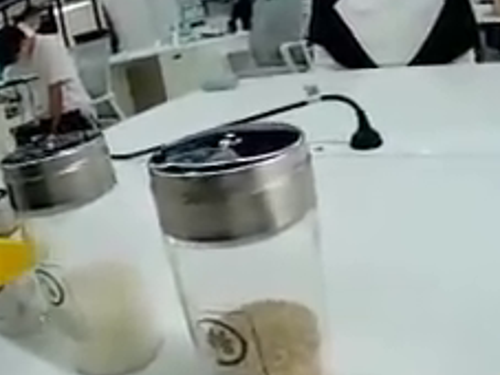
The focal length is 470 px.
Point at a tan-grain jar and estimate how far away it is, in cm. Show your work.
Location: (250, 290)
Opposite edges: (181, 302), (320, 266)
Size in the image = √((320 − 181)² + (302 − 266)²) = 144 px
Actual size ≈ 4.9 cm
Depth = focal length × actual size / size in the image = 470 × 4.9 / 144 = 16.0 cm
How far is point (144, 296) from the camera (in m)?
0.232
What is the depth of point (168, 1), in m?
5.749
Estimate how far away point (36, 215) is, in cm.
19.5
